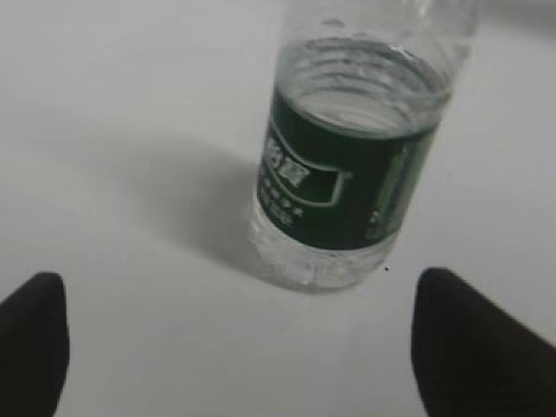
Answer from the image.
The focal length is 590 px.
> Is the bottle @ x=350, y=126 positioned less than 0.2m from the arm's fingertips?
yes
